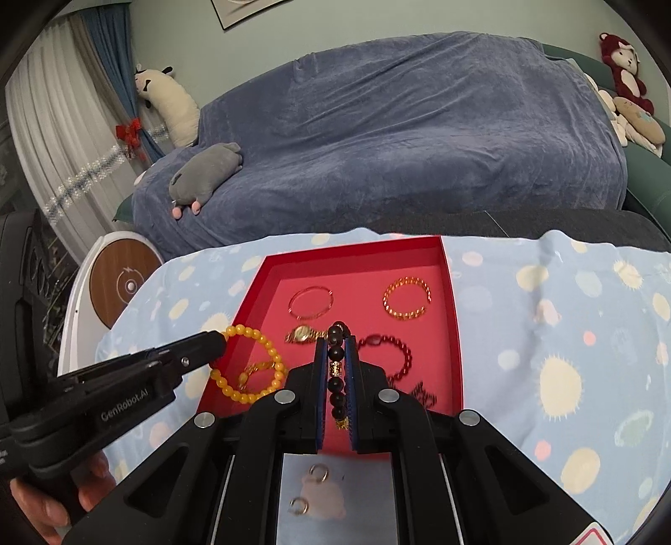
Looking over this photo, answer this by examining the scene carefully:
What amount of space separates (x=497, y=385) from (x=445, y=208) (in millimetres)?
680

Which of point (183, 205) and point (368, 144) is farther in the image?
point (183, 205)

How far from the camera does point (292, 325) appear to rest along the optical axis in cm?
32.5

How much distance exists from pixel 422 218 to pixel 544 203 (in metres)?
0.617

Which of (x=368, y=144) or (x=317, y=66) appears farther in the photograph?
(x=317, y=66)

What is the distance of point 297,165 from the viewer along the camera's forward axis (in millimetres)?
974

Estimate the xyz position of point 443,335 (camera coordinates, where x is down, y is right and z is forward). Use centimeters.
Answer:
(5.6, 11.1, 25.3)

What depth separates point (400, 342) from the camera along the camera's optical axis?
0.259m

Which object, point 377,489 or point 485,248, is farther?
point 485,248

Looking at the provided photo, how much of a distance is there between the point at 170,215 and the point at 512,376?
1.318m

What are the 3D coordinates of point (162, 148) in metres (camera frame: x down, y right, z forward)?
(-0.960, -1.246, 1.371)

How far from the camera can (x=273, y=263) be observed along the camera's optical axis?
1.213 feet

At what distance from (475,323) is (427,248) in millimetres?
110

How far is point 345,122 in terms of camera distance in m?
1.001

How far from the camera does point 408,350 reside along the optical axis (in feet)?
0.819

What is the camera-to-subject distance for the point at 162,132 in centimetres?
137.2

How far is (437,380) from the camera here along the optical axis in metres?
0.220

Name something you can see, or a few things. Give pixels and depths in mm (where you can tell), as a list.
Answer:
- black bead bracelet [338,356]
- red tray [449,310]
- round white stool [113,285]: 826 mm
- yellow bead bracelet [252,361]
